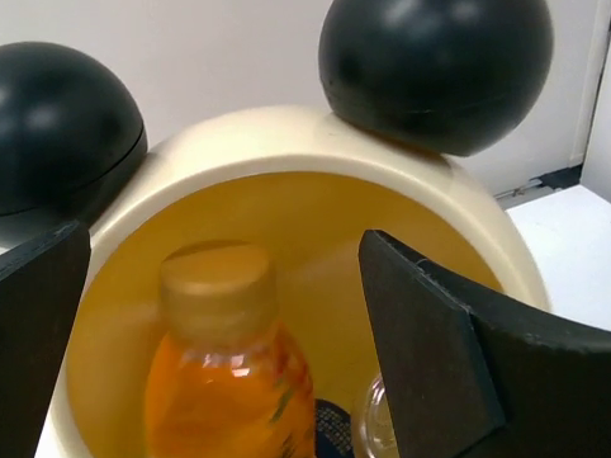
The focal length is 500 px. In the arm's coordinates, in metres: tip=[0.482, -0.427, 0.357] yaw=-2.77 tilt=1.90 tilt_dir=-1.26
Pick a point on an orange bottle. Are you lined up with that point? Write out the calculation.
Orange bottle: pixel (230, 418)
Going straight down, the gripper lands at: (238, 308)
Offset right in the image ≈ -0.008 m
Offset up in the image ≈ -0.016 m
Image right, in the arm's axes = (cos(yaw), sin(yaw)) = (cos(-2.77), sin(-2.77)) = (-0.932, -0.363)
Image up, in the arm's axes = (-sin(yaw), cos(yaw)) = (0.363, -0.932)
Move = offset right * image right + offset up * image up = -0.008 * (-0.932, -0.363) + (-0.016) * (0.363, -0.932) = (0.002, 0.018) m
Target = tip + move = (0.482, -0.427) + (0.002, 0.018) = (0.484, -0.409) m
Distance to move = sqrt(0.002^2 + 0.018^2) = 0.018 m
Lined up (within 0.02 m)? 0.018 < 0.02, so yes
